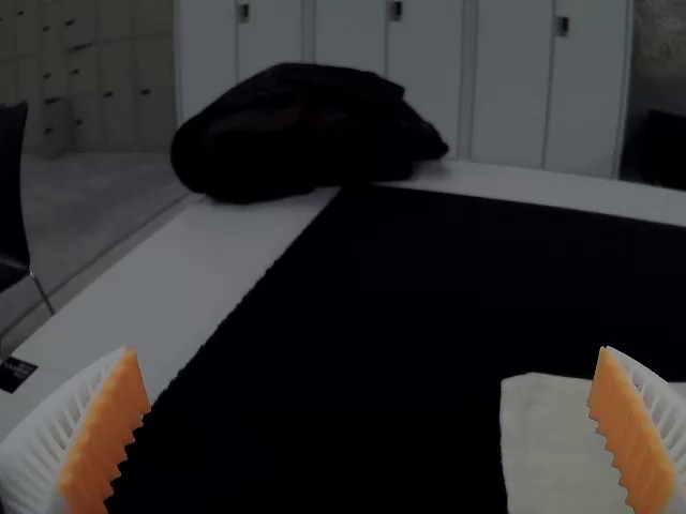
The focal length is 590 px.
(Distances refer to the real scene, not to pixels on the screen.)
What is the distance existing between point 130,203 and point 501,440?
3.302 meters

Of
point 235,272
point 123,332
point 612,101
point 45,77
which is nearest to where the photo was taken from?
point 123,332

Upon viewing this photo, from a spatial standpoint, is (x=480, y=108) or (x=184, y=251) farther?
(x=480, y=108)

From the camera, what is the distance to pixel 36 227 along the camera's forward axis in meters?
2.929

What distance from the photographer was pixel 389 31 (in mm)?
3256

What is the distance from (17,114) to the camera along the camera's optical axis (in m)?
1.174

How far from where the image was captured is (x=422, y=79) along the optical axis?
11.035ft

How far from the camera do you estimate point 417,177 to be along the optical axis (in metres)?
1.001

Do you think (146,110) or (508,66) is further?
(146,110)

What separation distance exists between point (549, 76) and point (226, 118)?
278.3 cm

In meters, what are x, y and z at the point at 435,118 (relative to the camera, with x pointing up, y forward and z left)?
(0.901, 3.462, -0.371)

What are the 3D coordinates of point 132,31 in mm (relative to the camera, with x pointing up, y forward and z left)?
(1685, 3564, 1725)

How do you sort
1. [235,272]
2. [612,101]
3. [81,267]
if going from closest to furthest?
[235,272] < [81,267] < [612,101]

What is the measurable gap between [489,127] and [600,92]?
2.420ft

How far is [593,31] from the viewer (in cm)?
295.8

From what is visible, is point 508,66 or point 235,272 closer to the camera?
point 235,272

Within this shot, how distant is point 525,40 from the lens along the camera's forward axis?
3.095 meters

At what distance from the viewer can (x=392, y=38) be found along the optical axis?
10.736ft

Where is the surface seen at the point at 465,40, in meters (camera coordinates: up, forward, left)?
(1.328, 3.186, -0.534)

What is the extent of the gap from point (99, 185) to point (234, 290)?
3488 mm

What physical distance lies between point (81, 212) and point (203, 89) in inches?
46.25

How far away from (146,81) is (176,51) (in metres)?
0.354

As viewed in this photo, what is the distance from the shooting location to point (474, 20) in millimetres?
3119
